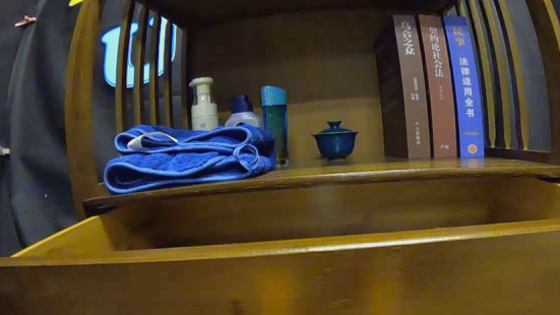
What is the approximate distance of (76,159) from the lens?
332 millimetres

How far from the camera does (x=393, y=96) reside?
515mm

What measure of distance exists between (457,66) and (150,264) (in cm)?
48.9

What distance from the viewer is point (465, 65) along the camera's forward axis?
432 millimetres

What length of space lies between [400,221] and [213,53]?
0.573m

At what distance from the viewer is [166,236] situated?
1.215 feet

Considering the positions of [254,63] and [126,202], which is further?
[254,63]

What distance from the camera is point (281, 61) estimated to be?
0.667m

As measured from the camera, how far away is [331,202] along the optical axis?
336 millimetres

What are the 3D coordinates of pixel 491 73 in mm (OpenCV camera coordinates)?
(317, -177, 441)

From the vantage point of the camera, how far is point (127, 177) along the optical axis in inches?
13.55

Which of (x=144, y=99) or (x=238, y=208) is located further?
(x=144, y=99)

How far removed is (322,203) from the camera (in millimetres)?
337

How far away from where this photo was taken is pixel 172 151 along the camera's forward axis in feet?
1.166

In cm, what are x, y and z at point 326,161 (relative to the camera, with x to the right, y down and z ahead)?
(7.2, 0.5, 52.0)

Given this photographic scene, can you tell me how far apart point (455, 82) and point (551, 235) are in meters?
0.397

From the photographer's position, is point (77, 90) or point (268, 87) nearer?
point (77, 90)

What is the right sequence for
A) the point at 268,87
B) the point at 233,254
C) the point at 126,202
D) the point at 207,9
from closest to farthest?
the point at 233,254 < the point at 126,202 < the point at 268,87 < the point at 207,9

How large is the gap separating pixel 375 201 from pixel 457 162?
0.418 ft

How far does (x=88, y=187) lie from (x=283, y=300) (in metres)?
0.316

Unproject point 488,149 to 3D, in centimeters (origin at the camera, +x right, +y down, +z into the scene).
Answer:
(30.8, -3.1, 43.6)

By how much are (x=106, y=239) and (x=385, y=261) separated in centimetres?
29.6

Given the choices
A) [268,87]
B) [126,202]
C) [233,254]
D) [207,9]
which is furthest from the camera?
[207,9]
